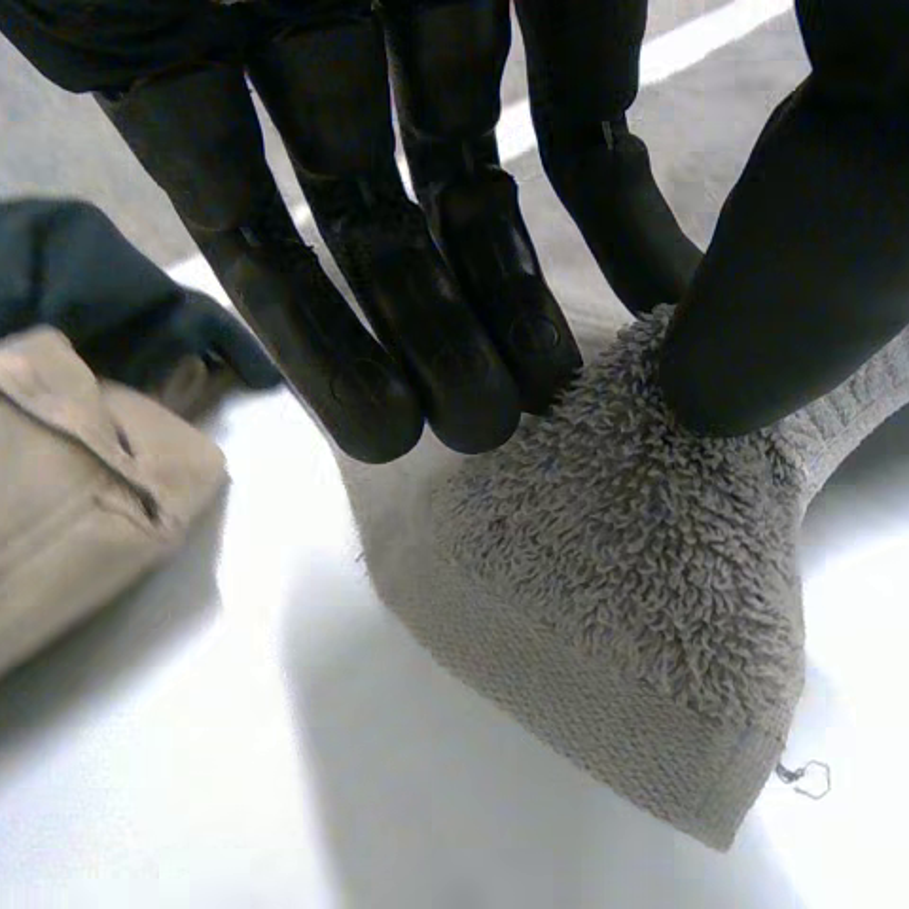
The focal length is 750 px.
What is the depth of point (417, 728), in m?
0.164
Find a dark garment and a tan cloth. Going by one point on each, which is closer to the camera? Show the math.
Dark garment: pixel (36, 260), depth ~ 22.1 cm
Tan cloth: pixel (80, 481), depth ~ 17.3 cm
Depths: 17.3 < 22.1
Closer to the camera: tan cloth
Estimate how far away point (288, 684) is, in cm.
18.3
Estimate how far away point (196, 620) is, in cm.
20.7
